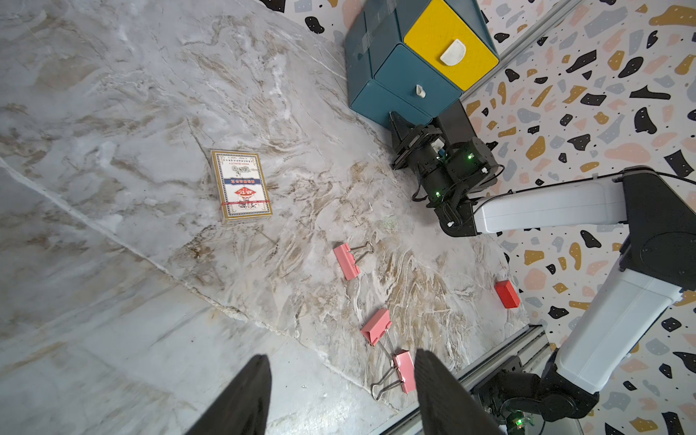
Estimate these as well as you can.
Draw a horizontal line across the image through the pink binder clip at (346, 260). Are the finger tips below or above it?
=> Below.
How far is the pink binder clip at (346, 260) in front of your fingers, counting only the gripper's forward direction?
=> 0.241 m.
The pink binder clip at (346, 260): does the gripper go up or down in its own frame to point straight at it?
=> Down.
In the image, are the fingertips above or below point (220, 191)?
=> Below.
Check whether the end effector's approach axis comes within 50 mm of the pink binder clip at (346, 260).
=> Nope.
